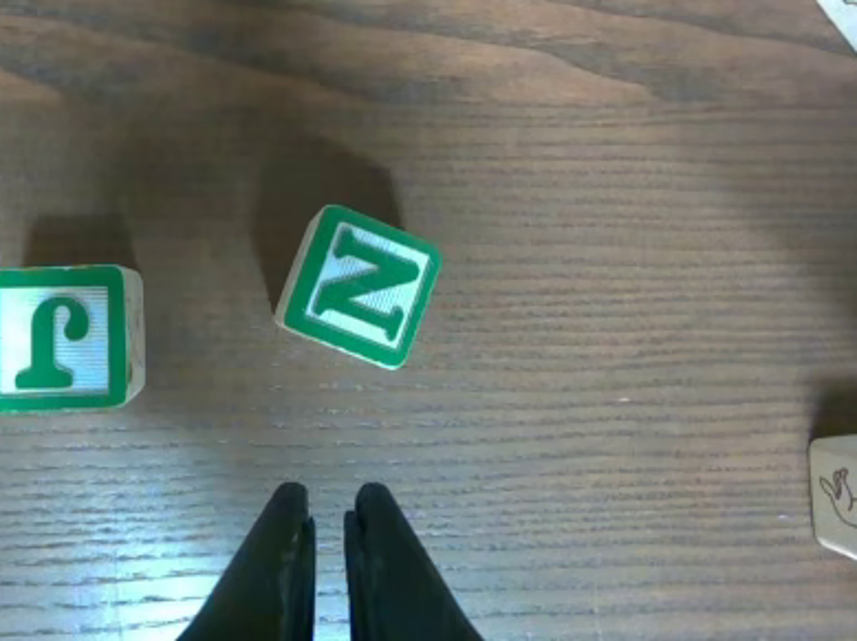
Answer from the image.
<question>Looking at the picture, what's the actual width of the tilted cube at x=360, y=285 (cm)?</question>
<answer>3.1</answer>
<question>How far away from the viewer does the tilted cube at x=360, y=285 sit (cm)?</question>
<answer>15.7</answer>
